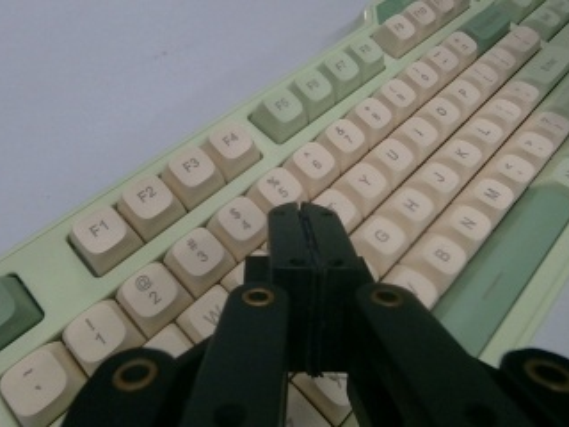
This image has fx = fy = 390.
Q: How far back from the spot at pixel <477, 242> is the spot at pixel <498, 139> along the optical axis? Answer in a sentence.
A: Measured from the camera, the spot at pixel <498, 139> sits behind the spot at pixel <477, 242> by 3.0 cm.
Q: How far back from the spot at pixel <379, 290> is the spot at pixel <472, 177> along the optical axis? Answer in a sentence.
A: Measured from the camera, the spot at pixel <472, 177> sits behind the spot at pixel <379, 290> by 9.3 cm.
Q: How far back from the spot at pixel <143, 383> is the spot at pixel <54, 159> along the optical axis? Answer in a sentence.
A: Measured from the camera, the spot at pixel <54, 159> sits behind the spot at pixel <143, 383> by 12.6 cm.
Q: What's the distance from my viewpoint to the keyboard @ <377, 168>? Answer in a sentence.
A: The image puts the keyboard @ <377, 168> at a depth of 15.8 cm.
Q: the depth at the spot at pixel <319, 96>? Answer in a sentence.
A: From where the picture was taken, the spot at pixel <319, 96> is about 16.6 cm away.
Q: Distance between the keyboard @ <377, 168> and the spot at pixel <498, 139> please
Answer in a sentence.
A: As the crow flies, the keyboard @ <377, 168> to the spot at pixel <498, 139> is 5.9 cm.
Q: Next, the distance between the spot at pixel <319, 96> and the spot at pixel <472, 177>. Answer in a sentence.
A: A string stretched from the spot at pixel <319, 96> to the spot at pixel <472, 177> would measure 7.2 cm.
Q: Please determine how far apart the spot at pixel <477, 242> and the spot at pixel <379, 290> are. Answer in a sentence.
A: A straight line from the spot at pixel <477, 242> to the spot at pixel <379, 290> would be 8.8 cm long.
